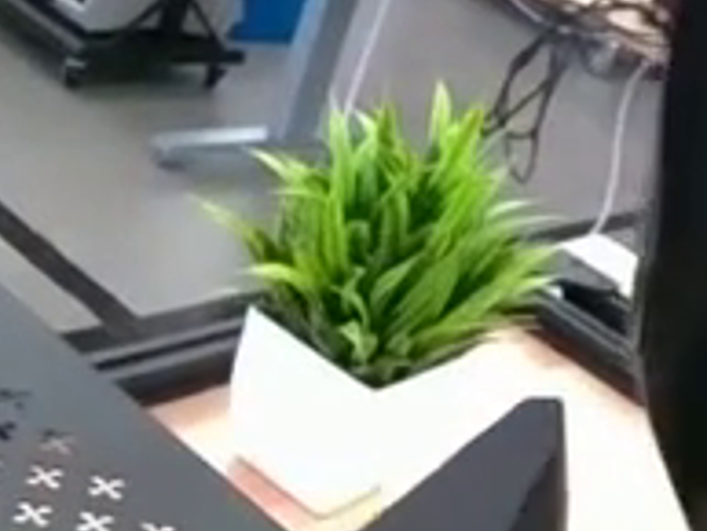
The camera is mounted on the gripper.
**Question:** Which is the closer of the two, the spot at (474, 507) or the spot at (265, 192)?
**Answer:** the spot at (474, 507)

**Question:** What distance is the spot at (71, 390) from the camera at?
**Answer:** 280 millimeters

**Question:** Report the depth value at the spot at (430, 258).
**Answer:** 438 millimeters

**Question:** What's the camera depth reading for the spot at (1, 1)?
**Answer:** 3308 millimeters

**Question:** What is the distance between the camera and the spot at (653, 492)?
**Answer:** 564 millimeters

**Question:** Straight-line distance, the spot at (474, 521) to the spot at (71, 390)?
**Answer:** 213 millimeters

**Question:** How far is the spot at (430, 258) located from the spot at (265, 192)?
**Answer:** 2491 millimeters

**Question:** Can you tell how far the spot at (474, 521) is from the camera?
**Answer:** 79 millimeters

